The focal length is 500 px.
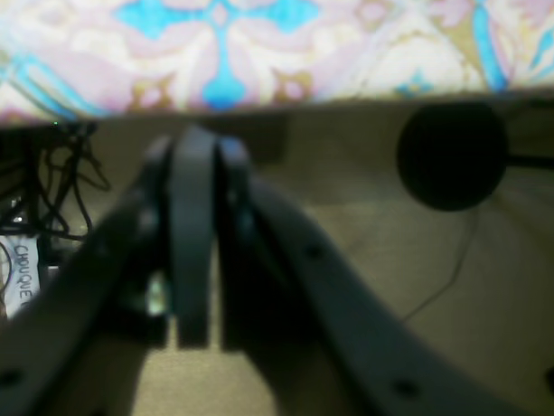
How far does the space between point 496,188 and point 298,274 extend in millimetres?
1109

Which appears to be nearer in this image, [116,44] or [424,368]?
[424,368]

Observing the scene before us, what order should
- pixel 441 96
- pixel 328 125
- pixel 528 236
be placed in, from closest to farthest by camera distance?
pixel 441 96
pixel 328 125
pixel 528 236

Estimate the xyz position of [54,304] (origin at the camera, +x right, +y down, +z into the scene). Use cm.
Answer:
(-3.2, 1.4, 6.7)

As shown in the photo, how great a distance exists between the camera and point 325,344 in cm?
6.6

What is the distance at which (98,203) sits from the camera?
0.919 metres

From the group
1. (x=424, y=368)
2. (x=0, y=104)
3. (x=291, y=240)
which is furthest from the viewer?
(x=0, y=104)

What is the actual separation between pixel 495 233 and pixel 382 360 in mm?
1153

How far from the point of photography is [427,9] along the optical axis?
0.163 m

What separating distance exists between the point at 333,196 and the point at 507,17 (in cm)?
84.6

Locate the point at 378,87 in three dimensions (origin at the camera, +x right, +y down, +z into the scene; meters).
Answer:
(0.031, -0.038, 0.164)

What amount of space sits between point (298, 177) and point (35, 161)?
49.6 cm

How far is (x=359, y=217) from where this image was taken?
1037 mm

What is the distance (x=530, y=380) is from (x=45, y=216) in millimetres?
1119

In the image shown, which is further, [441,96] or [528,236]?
[528,236]

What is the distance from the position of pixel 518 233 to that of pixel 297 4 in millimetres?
1118

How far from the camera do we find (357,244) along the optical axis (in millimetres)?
1046

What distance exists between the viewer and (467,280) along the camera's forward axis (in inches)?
44.52

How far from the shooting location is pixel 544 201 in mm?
1149

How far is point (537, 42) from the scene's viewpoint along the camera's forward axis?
0.174 m

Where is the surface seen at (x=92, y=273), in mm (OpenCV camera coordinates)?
(-29, 10, 74)

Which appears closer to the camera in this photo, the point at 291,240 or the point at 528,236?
the point at 291,240

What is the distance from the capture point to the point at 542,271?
1179mm
